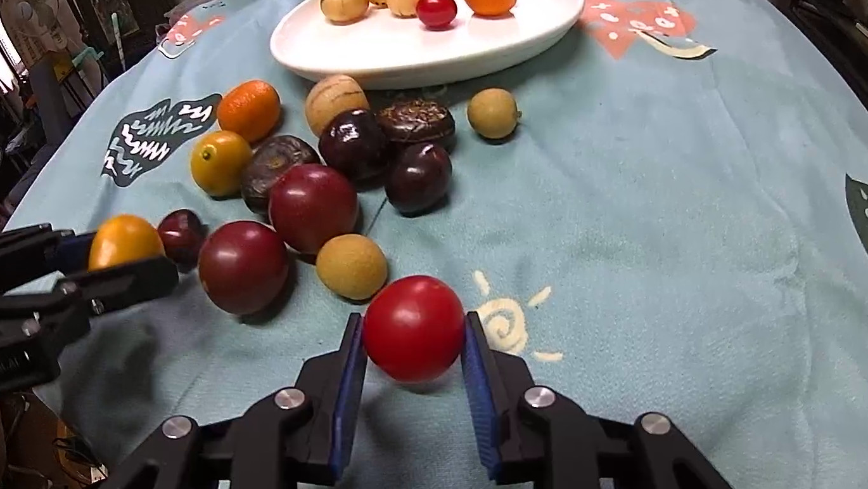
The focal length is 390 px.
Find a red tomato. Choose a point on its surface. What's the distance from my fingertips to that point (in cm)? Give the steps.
Where the fingertips would meet: at (419, 334), depth: about 12.9 cm
Red tomato: at (414, 327), depth: about 10.1 cm
Ahead = object depth - fingertip depth = 10.1 - 12.9 = -2.8 cm
Right of the fingertips: about -0.2 cm
Down from the fingertips: about -1.0 cm
Distance = sqrt(ahead^2 + right^2 + down^2) = sqrt((-2.8)^2 + (-0.2)^2 + (-1.0)^2) = 3.0 cm
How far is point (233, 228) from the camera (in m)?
0.15
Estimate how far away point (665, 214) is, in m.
0.15
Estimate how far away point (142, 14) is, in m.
1.21
